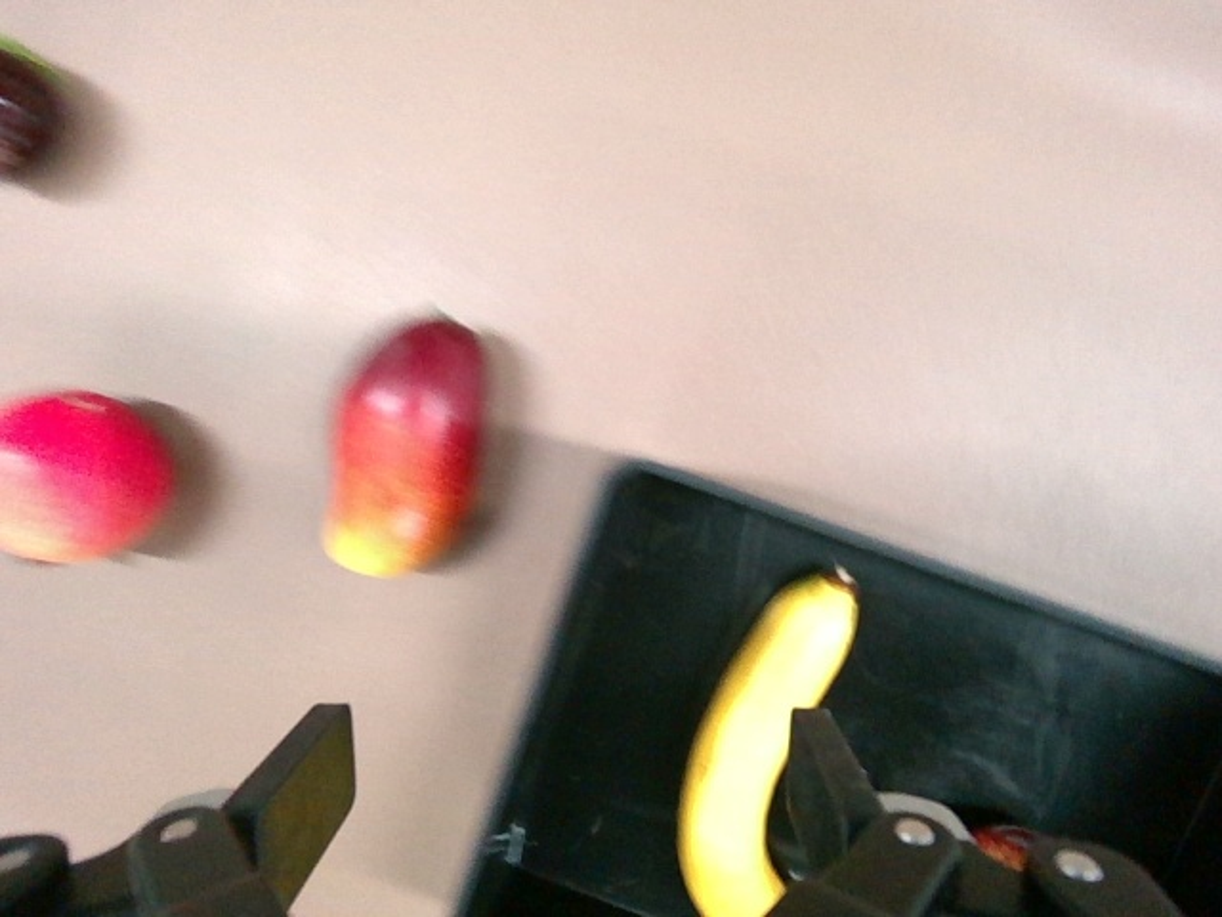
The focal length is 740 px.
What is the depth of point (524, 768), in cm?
37.6
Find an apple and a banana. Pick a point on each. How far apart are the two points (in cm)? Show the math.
Apple: pixel (86, 469), depth ≈ 32.2 cm
Banana: pixel (787, 663), depth ≈ 32.4 cm
Gap in the image plane ≈ 31.9 cm
Depth gap = 32.4 - 32.2 = 0.2 cm
Straight-line distance = sqrt(gap in the image plane^2 + depth gap^2) = sqrt(31.9^2 + 0.2^2) = 31.9 cm
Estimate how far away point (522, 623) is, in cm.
37.1
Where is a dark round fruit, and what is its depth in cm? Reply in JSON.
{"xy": [35, 132], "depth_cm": 33.6}
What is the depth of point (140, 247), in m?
0.37
